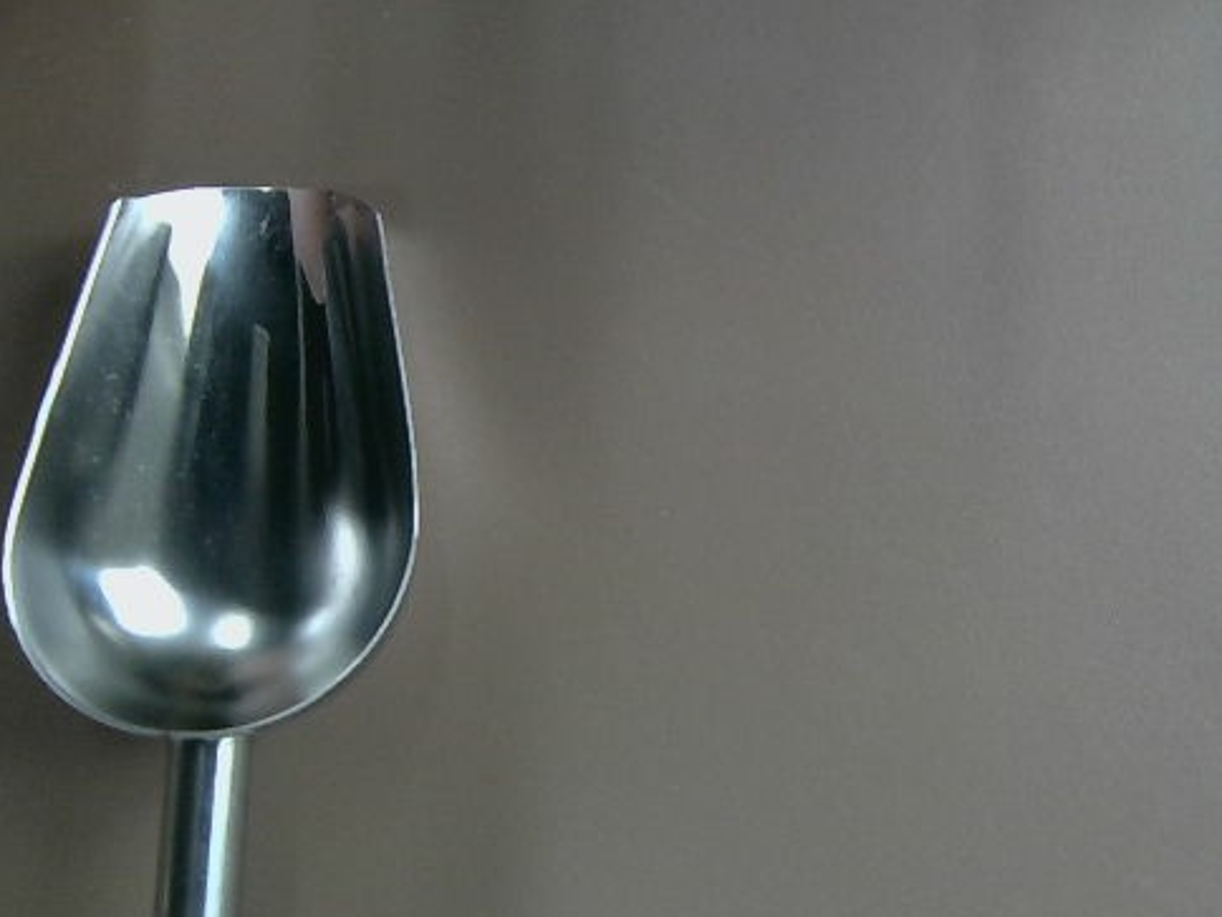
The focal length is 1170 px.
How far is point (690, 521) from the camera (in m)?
0.327
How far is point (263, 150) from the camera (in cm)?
32.5
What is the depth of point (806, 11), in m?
0.336
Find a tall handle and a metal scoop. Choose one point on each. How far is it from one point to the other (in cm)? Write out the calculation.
Tall handle: pixel (208, 771), depth ≈ 27.5 cm
Metal scoop: pixel (208, 551), depth ≈ 29.9 cm
Difference in the image plane ≈ 5.1 cm
Depth difference = 29.9 - 27.5 = 2.4 cm
Total distance = sqrt(difference in the image plane^2 + depth difference^2) = sqrt(5.1^2 + 2.4^2) = 5.6 cm
